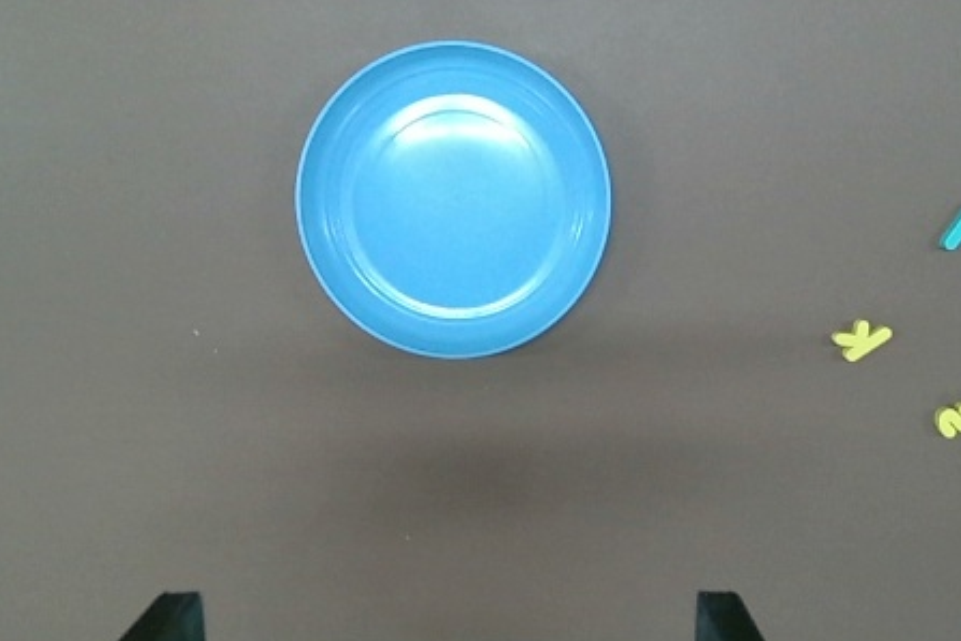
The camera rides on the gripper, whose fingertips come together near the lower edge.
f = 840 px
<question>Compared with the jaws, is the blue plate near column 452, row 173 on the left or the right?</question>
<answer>left</answer>
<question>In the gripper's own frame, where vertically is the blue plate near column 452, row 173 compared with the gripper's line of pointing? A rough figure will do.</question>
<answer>up 11 centimetres</answer>
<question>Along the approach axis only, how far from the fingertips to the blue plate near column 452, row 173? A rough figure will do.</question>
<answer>38 centimetres</answer>
